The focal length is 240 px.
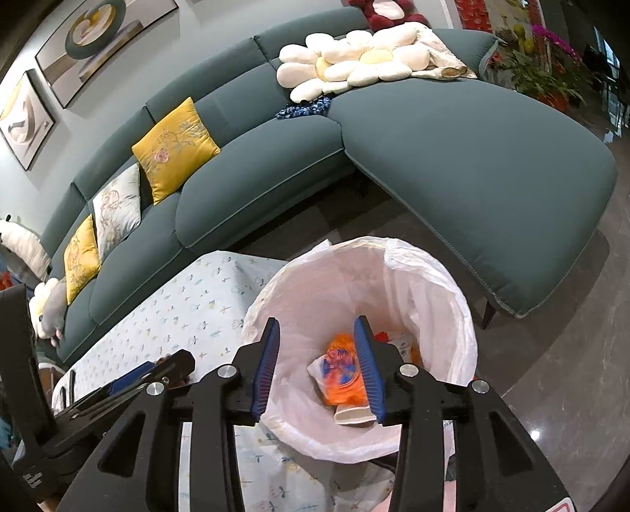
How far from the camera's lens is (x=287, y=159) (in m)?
0.776

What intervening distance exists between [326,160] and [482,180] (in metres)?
0.536

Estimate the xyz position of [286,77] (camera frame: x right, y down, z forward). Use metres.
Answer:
(-0.142, -0.897, 0.990)

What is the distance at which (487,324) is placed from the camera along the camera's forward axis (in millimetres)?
549

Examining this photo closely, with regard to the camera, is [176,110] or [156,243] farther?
[176,110]

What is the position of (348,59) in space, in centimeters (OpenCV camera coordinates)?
(16.2, -98.6, 92.8)

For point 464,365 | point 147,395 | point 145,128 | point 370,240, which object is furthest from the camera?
point 145,128

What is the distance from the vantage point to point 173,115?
3.031ft

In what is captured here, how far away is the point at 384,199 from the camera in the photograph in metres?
1.015

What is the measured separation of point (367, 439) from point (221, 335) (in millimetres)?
246

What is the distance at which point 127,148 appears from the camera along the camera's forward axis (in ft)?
3.305

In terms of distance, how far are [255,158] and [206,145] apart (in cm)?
35.8

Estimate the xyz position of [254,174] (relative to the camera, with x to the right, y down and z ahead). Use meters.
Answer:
(-0.204, -0.276, 0.779)

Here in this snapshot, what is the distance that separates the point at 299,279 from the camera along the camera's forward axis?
32.5 centimetres

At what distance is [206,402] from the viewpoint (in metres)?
0.062

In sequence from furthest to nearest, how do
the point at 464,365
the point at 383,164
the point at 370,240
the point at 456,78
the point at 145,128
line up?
the point at 145,128
the point at 456,78
the point at 383,164
the point at 370,240
the point at 464,365

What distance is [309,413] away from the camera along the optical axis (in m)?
0.266

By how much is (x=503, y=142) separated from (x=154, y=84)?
1646 millimetres

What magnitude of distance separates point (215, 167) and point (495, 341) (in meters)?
1.137

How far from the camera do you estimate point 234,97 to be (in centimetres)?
102.9

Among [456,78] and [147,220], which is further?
[147,220]

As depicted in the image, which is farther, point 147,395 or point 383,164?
point 383,164

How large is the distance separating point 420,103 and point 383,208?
476mm
